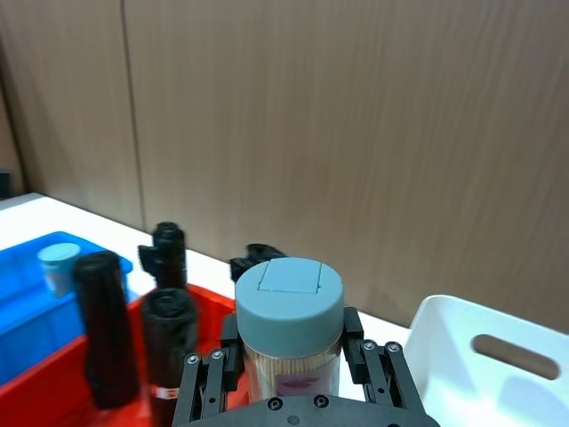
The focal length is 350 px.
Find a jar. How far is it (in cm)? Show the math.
Location: (289, 298)
Endpoints: (239, 332), (342, 323)
Size in the image = sqrt((342 - 239)**2 + (332 - 323)**2) = 103 px
Physical size ~ 4.1 cm
Depth = focal length * physical size / size in the image = 350 * 4.1 / 103 = 13.9 cm
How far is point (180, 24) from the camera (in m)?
0.520
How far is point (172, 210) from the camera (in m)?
0.659
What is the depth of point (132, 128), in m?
0.638
